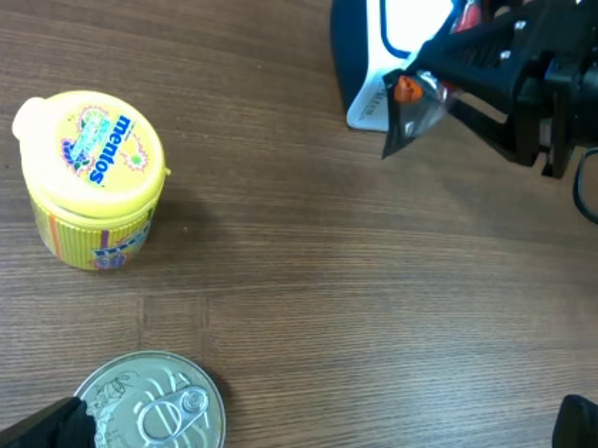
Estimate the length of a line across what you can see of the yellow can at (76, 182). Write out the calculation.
True size ≈ 5.3 cm
Endpoints: (30, 194), (163, 160)
Apparent size = sqrt((163 - 30)^2 + (194 - 160)^2) = 137 px
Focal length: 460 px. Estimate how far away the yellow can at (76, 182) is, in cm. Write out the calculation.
Distance = focal length * true size / apparent size = 460 * 5.3 / 137 = 17.8 cm
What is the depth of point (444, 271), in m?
0.375
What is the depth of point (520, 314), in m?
0.398
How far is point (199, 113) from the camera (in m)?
0.320
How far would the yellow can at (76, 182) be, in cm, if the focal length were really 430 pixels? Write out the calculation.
Distance = focal length * true size / apparent size = 430 * 5.3 / 137 = 16.6 cm
